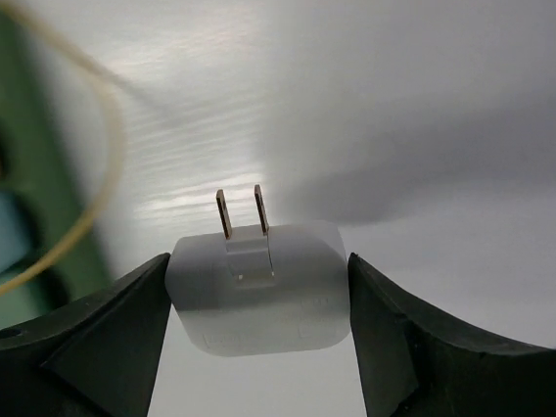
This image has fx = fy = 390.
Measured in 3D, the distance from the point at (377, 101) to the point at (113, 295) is 133 millimeters.
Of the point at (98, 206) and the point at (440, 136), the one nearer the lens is the point at (440, 136).
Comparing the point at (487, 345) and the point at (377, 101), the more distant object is the point at (377, 101).
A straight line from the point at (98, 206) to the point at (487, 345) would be 215 millimeters long.
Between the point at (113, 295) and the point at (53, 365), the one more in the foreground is the point at (53, 365).
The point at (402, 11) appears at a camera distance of 155 millimeters.
